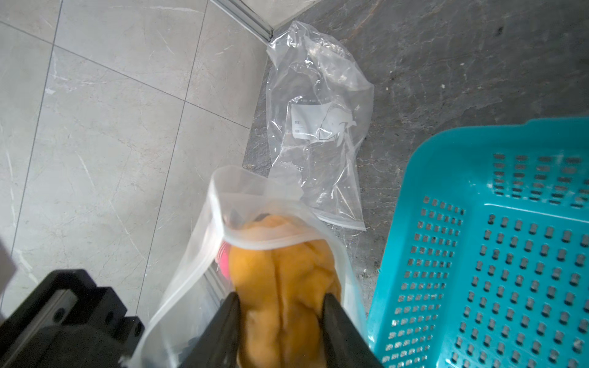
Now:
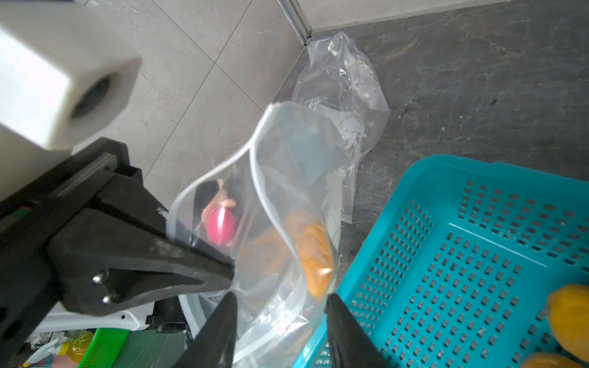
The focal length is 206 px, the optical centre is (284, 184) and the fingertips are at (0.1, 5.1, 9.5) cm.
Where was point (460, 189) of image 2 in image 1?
[488, 165]
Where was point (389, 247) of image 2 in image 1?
[417, 252]
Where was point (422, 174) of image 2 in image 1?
[433, 157]
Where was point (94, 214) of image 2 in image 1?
out of view
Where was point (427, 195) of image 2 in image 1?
[448, 180]
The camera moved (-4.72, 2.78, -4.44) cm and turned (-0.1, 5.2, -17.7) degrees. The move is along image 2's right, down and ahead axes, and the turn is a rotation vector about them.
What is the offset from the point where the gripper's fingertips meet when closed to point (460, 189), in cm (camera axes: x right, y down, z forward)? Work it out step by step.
Same point in image 1: (488, 165)
Lens distortion: small
Without the rotation = (488, 165) rotated by (0.1, -5.2, 17.7) degrees = (451, 221)
Parallax in y = 221 - 189 = 32 px
Pixels from centre = 221 - 184 = 37 px
Depth = (focal length * move down - pixels from centre * move ahead) / parallax = (206 * 2.78 - 37 * (-4.44)) / 32 = (572.68 - (-164.28)) / 32 = 736.96 / 32 = 23.0 cm
Right of the camera = (x - centre x) * depth / focal length = (460 - 284) * 23.0 / 206 = 19.7 cm
Down from the camera = (y - centre y) * depth / focal length = (189 - 184) * 23.0 / 206 = 0.6 cm
Offset = (right, down, depth) - fingertips = (19.7, 0.6, 23.0) - (0.1, 5.1, 9.5) = (19.6, -4.5, 13.5) cm
If I closed now, would that point be between the fingertips? no
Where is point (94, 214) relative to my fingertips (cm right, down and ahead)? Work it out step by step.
Same point in image 1: out of view, so can't triangulate
Depth ~ 9.5 cm
Right of the camera = (x - centre x) * depth / focal length = (94 - 284) * 9.5 / 206 = -8.8 cm
Down from the camera = (y - centre y) * depth / focal length = (214 - 184) * 9.5 / 206 = 1.4 cm
Offset = (right, down, depth) - fingertips = (-8.8, 1.4, 9.5) - (0.1, 5.1, 9.5) = (-8.9, -3.7, 0.0) cm
If I closed now, would that point be between the fingertips? no
